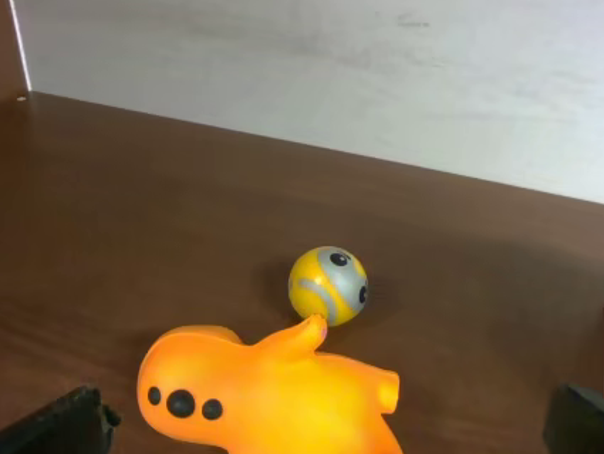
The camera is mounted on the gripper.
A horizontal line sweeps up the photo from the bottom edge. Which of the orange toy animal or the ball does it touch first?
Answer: the orange toy animal
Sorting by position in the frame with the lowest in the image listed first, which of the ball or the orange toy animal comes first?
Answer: the orange toy animal
